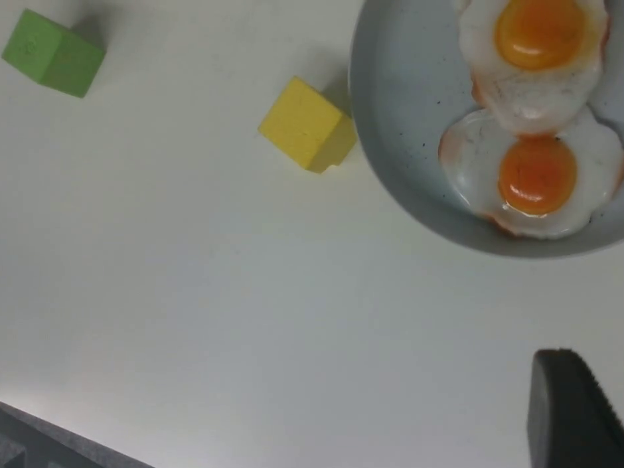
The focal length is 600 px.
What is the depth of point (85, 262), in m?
0.388
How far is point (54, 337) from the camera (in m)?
0.393
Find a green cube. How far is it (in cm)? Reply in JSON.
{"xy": [54, 57], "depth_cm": 35.7}
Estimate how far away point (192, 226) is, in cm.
36.6
